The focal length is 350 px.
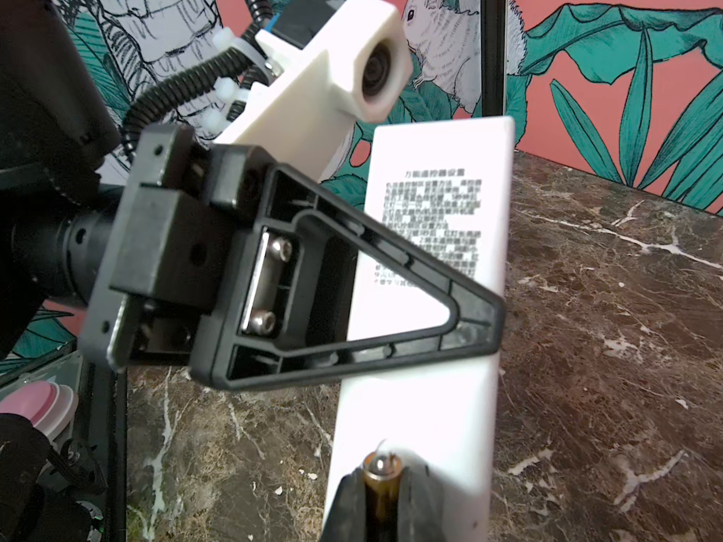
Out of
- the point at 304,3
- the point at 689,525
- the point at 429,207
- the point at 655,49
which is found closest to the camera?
the point at 429,207

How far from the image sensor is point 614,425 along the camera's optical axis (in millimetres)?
276

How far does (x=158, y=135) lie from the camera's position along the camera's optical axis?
10.1 centimetres

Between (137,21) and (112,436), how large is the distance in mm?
439

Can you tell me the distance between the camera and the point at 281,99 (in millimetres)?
133

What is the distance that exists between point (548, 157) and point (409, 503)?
0.703 m

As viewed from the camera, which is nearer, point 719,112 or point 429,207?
point 429,207

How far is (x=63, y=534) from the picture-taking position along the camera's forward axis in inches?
10.96

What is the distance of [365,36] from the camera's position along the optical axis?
0.130m

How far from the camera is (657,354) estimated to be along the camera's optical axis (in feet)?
1.016

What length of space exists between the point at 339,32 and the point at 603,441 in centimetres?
32.1

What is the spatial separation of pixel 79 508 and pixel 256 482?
0.484 feet

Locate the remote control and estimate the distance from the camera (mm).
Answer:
(423, 400), 101 mm

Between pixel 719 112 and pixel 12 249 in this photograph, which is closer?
pixel 12 249

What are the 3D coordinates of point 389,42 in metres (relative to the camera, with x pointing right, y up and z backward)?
(0.011, 0.082, -0.140)

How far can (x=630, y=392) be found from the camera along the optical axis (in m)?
0.291

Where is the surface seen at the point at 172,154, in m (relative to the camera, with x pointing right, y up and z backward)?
(-0.051, 0.029, -0.099)

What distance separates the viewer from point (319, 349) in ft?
0.333
